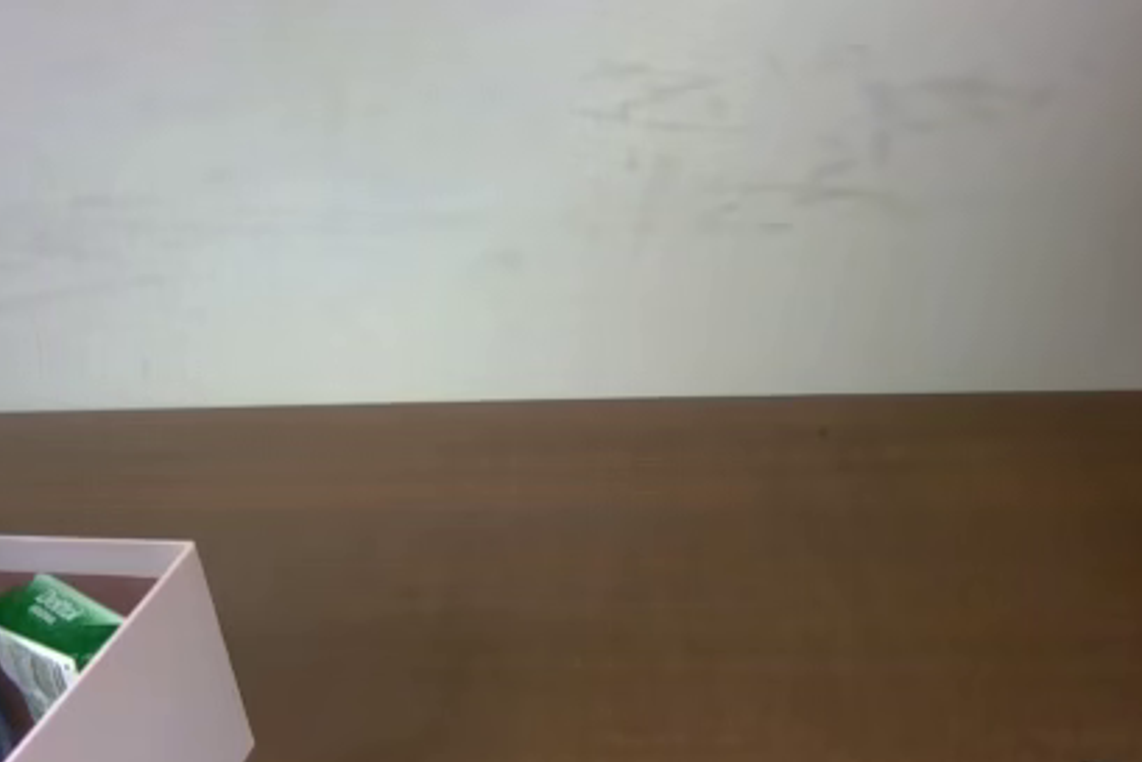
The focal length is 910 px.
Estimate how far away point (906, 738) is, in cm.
33.8
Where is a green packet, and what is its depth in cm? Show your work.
Pixel: (51, 626)
Edge pixels: (3, 671), (76, 590)
Size in the image = sqrt((76 - 3)^2 + (671 - 590)^2) = 109 px
Physical size: about 3.2 cm
Distance = focal length * physical size / size in the image = 910 * 3.2 / 109 = 26.7 cm
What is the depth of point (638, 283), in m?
0.590
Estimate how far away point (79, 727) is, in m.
0.244
